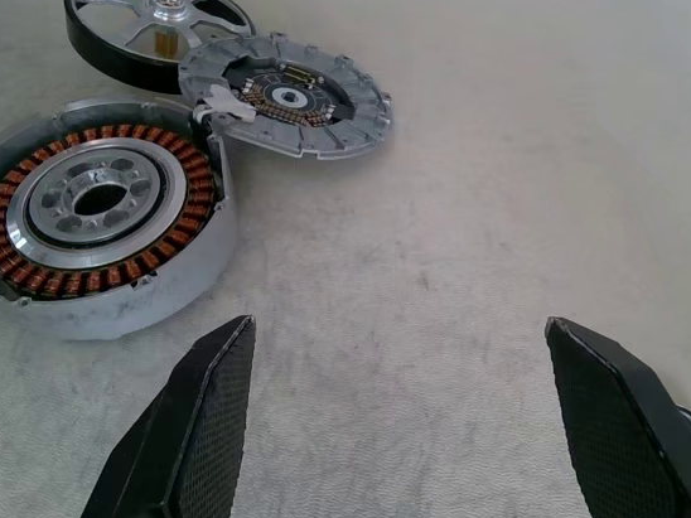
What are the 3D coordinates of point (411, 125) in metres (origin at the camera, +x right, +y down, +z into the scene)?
(0.032, -0.064, 0.237)

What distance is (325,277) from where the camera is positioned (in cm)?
18.4

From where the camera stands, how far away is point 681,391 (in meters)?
0.170

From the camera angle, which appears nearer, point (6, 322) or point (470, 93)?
point (6, 322)

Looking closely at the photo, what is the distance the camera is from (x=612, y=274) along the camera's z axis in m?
0.196

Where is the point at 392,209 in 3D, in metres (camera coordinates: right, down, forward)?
(0.020, -0.020, 0.205)

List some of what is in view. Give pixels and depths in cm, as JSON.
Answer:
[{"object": "housing", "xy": [88, 231], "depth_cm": 15.3}, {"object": "rotor", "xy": [141, 22], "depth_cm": 21.5}, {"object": "lid", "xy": [293, 95], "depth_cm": 21.7}]

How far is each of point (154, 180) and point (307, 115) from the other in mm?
73

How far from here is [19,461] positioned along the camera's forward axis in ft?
0.437

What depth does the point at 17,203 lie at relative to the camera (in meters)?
0.157

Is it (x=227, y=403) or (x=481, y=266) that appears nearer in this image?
(x=227, y=403)

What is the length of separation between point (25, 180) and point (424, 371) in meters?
0.147

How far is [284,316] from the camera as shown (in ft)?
0.565

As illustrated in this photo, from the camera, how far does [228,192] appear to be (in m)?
0.168

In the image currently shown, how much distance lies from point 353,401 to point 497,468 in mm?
48

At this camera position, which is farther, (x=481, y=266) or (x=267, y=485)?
(x=481, y=266)

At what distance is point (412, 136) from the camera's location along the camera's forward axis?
0.765 ft

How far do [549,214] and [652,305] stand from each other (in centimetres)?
5.3
